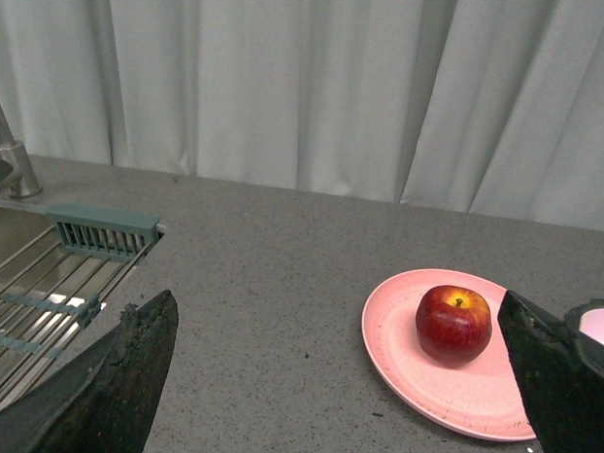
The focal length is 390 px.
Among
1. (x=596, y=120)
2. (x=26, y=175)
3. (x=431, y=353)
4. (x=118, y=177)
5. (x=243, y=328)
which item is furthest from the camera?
(x=118, y=177)

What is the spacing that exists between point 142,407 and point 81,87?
824 mm

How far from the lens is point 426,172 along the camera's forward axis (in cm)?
68.7

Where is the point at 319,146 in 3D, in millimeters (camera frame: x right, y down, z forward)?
(33, -147, 717)

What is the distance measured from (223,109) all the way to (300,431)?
0.554m

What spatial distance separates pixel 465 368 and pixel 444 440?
0.301 ft

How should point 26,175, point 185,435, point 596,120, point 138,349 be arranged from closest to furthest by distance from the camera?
1. point 138,349
2. point 185,435
3. point 596,120
4. point 26,175

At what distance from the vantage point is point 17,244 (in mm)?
654

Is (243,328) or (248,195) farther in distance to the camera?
(248,195)

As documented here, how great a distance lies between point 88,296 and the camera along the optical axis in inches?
22.47

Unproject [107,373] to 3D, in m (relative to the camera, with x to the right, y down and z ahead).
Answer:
(-0.035, 0.026, 0.068)

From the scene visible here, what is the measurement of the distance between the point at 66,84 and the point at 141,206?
0.294 meters

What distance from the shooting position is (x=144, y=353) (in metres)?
0.080

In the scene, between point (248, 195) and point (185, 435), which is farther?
point (248, 195)

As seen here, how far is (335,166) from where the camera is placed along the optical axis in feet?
2.400

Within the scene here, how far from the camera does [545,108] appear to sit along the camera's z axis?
58.6 centimetres

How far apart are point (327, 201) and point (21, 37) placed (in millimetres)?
638

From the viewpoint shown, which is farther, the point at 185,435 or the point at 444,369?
the point at 444,369

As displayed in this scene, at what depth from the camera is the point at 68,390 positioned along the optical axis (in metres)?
0.064

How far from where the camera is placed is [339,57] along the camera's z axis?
2.052ft

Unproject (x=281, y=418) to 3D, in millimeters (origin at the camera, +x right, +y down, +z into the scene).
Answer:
(-20, 184, 366)

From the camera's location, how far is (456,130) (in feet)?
2.095

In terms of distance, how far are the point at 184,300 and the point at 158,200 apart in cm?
28.4
